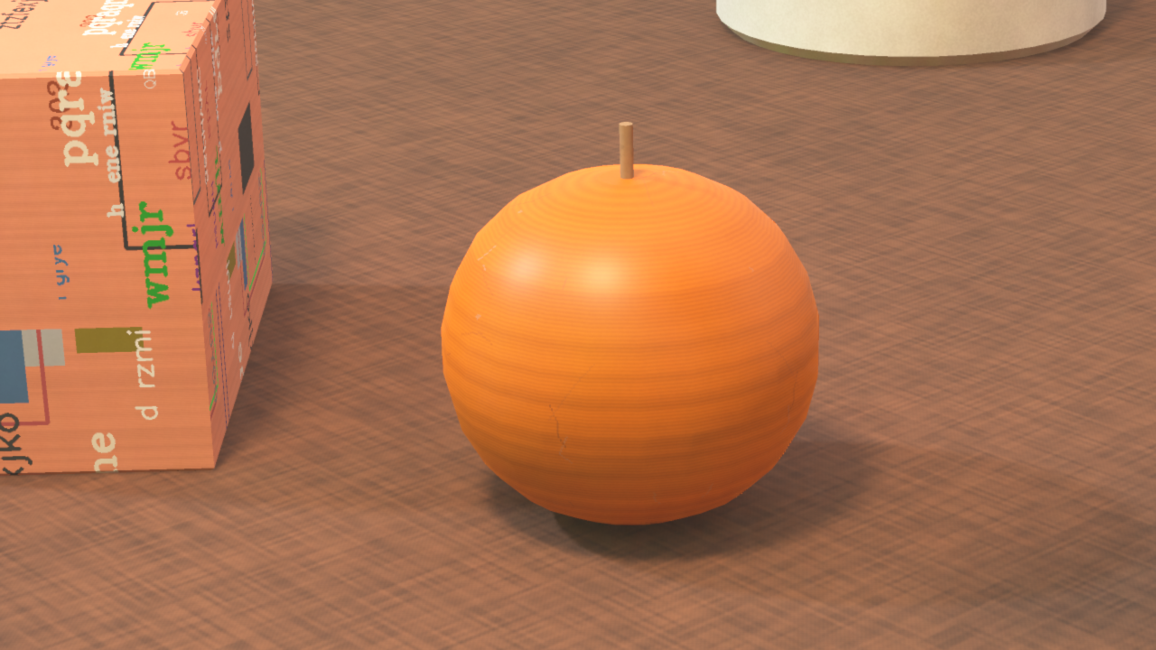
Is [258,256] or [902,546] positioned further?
[258,256]

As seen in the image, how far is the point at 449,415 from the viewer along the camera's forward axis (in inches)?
22.14

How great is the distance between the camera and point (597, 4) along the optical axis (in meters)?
0.900

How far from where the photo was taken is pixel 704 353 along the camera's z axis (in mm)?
474

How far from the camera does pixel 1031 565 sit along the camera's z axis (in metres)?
0.487

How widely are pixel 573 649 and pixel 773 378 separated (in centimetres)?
6.2

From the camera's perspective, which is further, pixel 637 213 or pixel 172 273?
pixel 172 273

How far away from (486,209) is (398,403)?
0.133 metres

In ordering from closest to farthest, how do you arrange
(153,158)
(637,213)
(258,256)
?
(637,213)
(153,158)
(258,256)

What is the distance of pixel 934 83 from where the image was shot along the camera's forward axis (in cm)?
79.6

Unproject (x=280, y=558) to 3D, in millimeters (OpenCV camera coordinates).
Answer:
(-55, 43, 499)

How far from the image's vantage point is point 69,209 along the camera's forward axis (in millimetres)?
519

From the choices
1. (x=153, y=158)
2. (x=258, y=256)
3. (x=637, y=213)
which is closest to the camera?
(x=637, y=213)

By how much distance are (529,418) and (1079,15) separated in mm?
400

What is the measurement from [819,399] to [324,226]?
0.559ft

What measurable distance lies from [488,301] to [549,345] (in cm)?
1.7

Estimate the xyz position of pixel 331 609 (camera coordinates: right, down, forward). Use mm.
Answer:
(-44, 50, 478)

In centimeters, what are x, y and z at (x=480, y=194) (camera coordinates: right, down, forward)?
(-2.5, -3.4, 70.6)

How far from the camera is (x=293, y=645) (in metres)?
0.466

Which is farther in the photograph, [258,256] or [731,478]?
[258,256]

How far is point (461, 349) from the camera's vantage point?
0.490 meters

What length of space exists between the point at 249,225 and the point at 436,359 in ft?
0.173

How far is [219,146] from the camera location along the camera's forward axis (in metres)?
0.556
